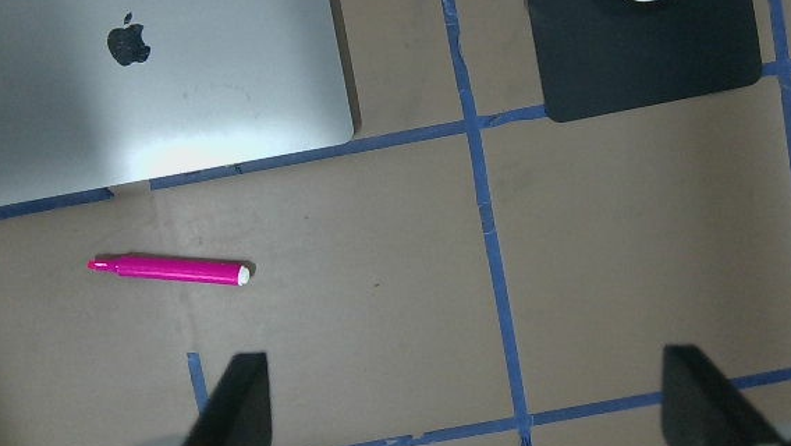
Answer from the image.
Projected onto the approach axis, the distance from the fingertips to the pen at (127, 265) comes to 13in.
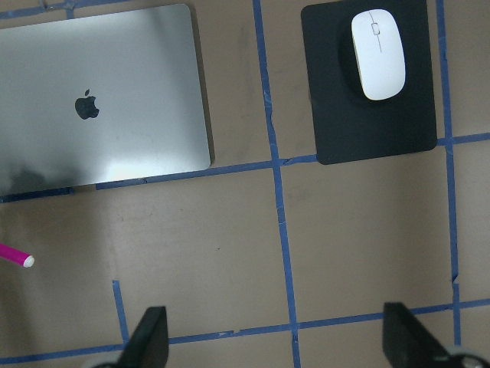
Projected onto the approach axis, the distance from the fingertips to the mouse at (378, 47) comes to 12in.
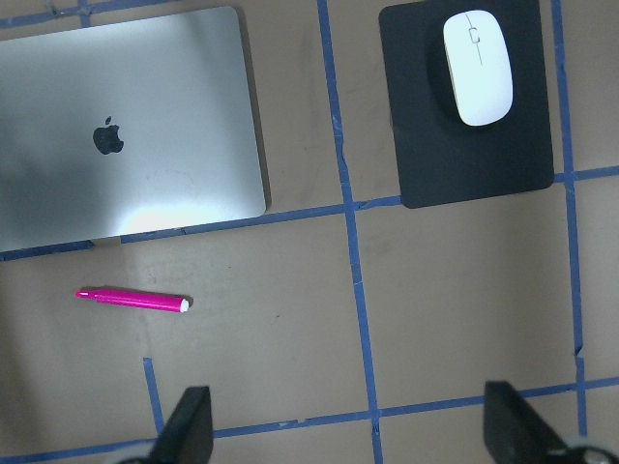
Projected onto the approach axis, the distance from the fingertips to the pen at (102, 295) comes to 13in.
